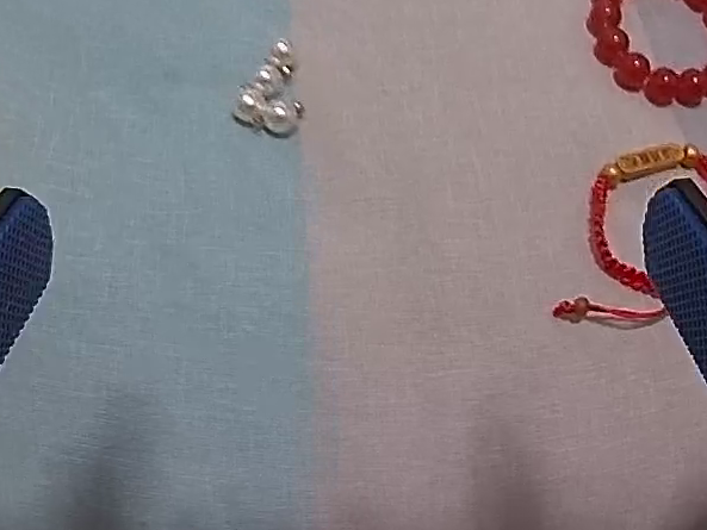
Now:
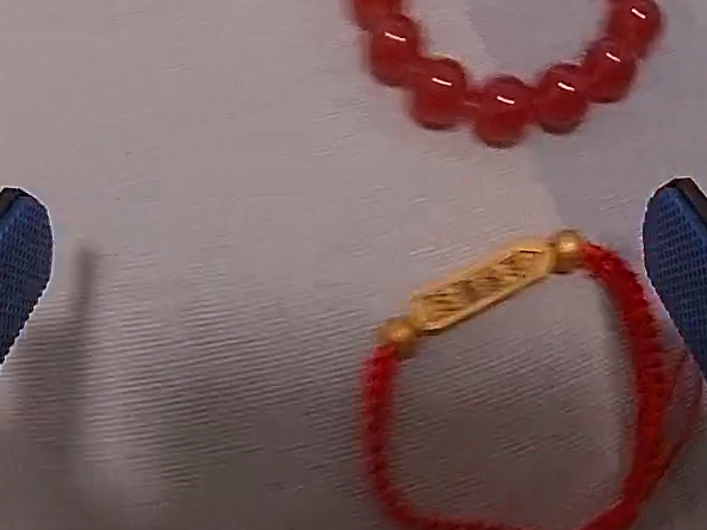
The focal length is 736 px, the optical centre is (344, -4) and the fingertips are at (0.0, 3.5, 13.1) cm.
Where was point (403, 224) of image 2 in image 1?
[611, 130]
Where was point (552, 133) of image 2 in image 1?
[683, 106]
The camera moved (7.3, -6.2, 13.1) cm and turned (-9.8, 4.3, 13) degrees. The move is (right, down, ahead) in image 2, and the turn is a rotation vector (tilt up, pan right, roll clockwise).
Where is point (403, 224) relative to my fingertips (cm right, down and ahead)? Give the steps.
In image 1: (611, 130)
Lens distortion: large, but it has little effect on this depth
With the camera's turn undone = (611, 130) rotated by (9.8, -4.3, -13) degrees = (557, -53)
Shift in y = -53 - 224 = -277 px
Pixels from centre = -53 - (-4) = -49 px
Depth = (focal length * move down - pixels from centre * move ahead) / shift = (736 * (-6.2) - (-49) * 13.1) / (-277) = (-4563.2 - (-641.9)) / (-277) = -3921.3 / (-277) = 14.2 cm
Right of the camera ~ 1.2 cm
Down from the camera ~ 4.6 cm
From the fingertips = (right, down, depth) - fingertips = (1.2, 4.6, 14.2) - (0.0, 3.5, 13.1) = (1.2, 1.1, 1.1) cm
If I closed now, would that point be between the fingertips? maybe
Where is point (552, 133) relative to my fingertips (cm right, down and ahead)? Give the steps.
In image 1: (683, 106)
Lens distortion: large, but it has little effect on this depth
With the camera's turn undone = (683, 106) rotated by (9.8, -4.3, -13) degrees = (619, -91)
Shift in y = -91 - 133 = -224 px
Pixels from centre = -91 - (-4) = -87 px
Depth = (focal length * move down - pixels from centre * move ahead) / shift = (736 * (-6.2) - (-87) * 13.1) / (-224) = (-4563.2 - (-1139.7)) / (-224) = -3423.5 / (-224) = 15.3 cm
Right of the camera ~ 4.5 cm
Down from the camera ~ 3.0 cm
From the fingertips = (right, down, depth) - fingertips = (4.5, 3.0, 15.3) - (0.0, 3.5, 13.1) = (4.5, -0.5, 2.2) cm
If I closed now, would that point be between the fingertips? no
